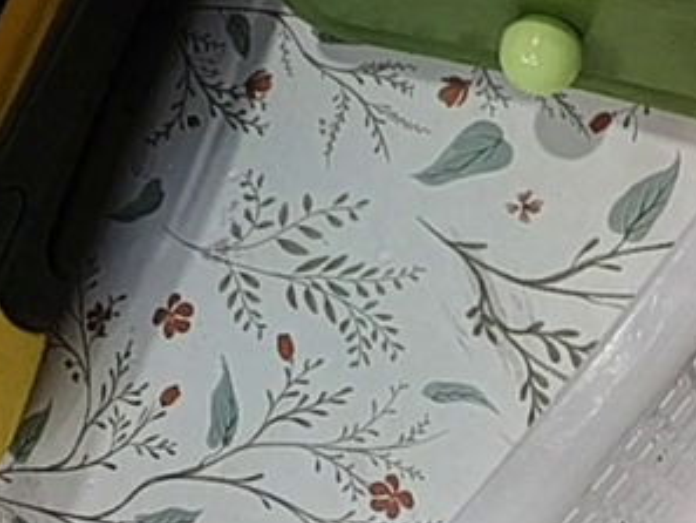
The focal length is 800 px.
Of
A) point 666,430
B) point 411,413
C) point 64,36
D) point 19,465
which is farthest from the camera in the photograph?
point 19,465

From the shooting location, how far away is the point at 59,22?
222mm

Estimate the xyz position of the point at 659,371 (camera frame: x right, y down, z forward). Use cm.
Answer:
(5.3, 1.9, 12.9)

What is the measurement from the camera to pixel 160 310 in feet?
0.964

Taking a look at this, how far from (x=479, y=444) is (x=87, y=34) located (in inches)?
6.93

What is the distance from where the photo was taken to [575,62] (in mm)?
212

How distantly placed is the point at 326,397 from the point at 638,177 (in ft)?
0.407

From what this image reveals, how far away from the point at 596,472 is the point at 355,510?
0.134m

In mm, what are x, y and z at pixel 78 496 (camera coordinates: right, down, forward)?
(-105, 90, 290)

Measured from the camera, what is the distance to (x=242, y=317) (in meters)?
0.281

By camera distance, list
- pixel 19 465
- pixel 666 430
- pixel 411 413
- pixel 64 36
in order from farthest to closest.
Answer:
pixel 19 465, pixel 411 413, pixel 64 36, pixel 666 430

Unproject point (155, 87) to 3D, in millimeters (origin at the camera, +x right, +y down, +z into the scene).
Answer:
(-80, -72, 320)

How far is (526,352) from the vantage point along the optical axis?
0.242 meters

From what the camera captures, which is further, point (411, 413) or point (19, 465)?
point (19, 465)

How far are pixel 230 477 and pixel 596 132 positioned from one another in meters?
0.169

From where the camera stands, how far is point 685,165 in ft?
0.775

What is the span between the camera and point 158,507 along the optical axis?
27.5 centimetres

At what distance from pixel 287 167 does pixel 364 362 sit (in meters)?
0.077

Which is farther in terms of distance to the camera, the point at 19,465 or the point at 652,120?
the point at 19,465

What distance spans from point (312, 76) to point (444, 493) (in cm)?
15.7

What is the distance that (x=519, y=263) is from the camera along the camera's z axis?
24.9 centimetres

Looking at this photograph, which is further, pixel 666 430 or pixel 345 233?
pixel 345 233

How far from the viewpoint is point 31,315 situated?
26.5 cm
